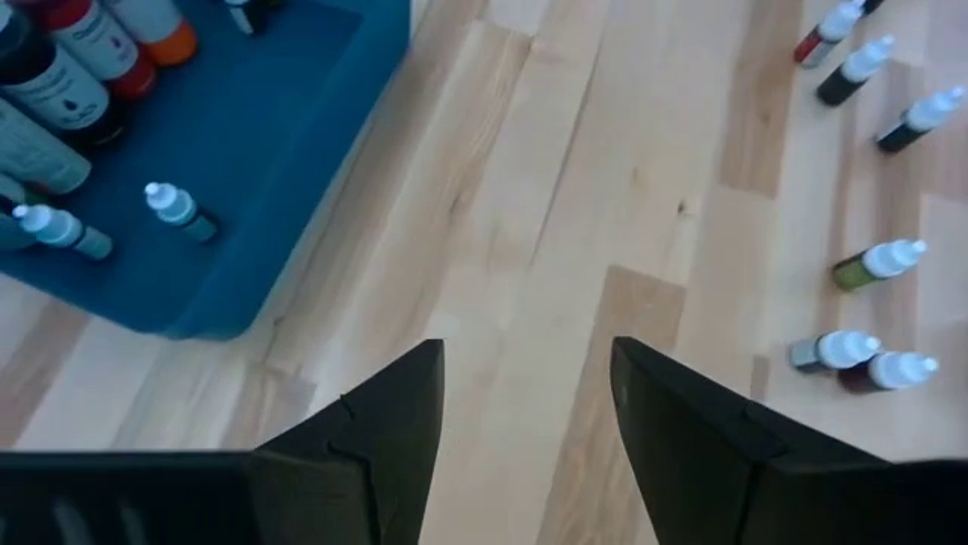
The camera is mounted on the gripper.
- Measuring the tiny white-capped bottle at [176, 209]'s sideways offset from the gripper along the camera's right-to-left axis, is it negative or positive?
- positive
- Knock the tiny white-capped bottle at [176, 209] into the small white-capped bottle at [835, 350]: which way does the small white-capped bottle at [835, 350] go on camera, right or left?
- right
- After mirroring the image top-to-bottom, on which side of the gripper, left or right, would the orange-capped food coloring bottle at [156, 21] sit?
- left
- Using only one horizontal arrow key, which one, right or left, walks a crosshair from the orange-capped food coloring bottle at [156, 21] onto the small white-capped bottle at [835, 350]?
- right
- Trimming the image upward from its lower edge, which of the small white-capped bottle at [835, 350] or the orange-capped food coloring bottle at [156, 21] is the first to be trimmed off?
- the small white-capped bottle
